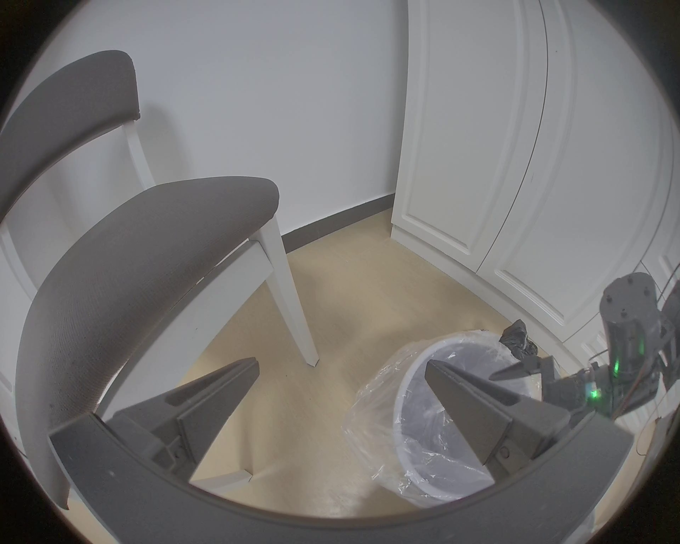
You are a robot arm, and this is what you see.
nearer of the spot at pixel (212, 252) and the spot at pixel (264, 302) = the spot at pixel (212, 252)
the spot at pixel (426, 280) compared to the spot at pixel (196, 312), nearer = the spot at pixel (196, 312)
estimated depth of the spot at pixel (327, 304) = 58.5 centimetres
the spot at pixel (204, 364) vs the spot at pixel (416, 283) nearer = the spot at pixel (204, 364)
